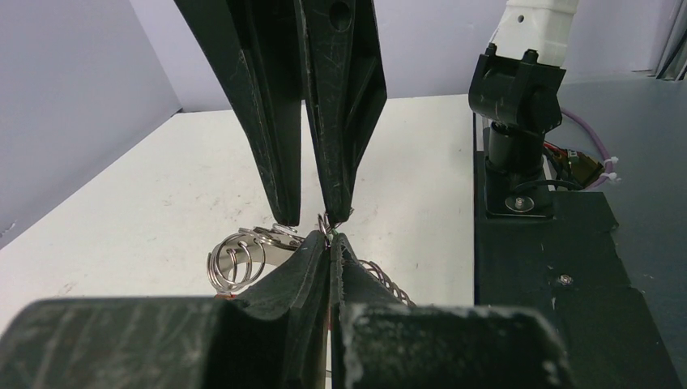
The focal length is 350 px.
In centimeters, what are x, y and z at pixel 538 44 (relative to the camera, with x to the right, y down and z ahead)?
(19.2, -15.1, 33.8)

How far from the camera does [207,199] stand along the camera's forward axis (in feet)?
1.797

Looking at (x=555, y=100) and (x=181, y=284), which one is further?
(x=181, y=284)

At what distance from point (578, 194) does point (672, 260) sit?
10.9cm

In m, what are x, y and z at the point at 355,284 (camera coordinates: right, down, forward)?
(0.003, 0.022, 0.088)

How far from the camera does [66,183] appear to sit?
0.678m

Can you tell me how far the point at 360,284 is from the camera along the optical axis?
88mm

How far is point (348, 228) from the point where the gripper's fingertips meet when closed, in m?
0.288

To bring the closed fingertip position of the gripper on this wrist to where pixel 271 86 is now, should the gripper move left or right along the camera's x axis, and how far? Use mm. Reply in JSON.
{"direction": "left", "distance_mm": 23}

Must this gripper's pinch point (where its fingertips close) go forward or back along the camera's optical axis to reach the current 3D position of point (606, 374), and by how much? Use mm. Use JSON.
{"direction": "forward", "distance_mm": 110}

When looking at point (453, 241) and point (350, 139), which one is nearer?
point (350, 139)

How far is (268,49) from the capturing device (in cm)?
14.4

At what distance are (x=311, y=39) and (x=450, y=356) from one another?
125mm

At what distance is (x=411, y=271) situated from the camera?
1.204 ft

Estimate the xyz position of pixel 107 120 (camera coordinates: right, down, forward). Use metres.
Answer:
(-0.506, -0.170, 0.750)

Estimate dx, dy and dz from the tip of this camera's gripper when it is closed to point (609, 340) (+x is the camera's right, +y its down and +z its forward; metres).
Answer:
(0.219, 0.096, 0.127)

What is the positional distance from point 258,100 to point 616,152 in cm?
50.1

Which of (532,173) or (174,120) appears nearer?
(532,173)

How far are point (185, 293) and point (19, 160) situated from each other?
0.466 metres

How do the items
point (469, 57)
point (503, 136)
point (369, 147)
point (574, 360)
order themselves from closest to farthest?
point (574, 360)
point (503, 136)
point (369, 147)
point (469, 57)

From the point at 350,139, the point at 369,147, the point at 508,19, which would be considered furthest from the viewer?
the point at 369,147

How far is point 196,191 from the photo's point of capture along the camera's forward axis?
571 millimetres

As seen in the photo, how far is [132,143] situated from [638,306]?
924mm

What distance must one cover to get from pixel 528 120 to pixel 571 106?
0.266 m

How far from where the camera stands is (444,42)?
0.666 metres

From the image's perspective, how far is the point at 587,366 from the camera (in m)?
0.265

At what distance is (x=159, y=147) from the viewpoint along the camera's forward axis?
29.15 inches
